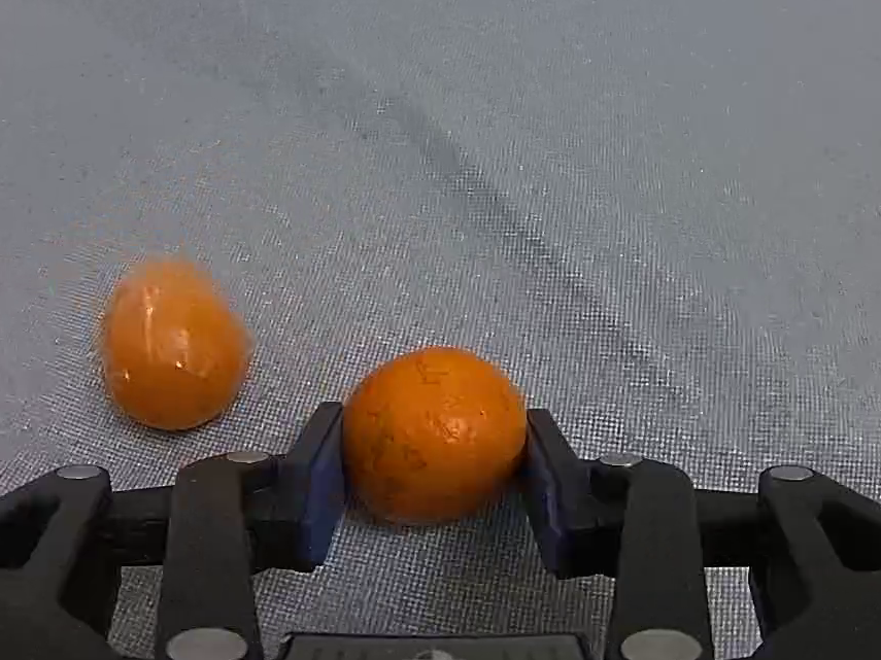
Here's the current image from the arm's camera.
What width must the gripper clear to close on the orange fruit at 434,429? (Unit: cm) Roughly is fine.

3 centimeters

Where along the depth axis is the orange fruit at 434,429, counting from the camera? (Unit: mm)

118 millimeters

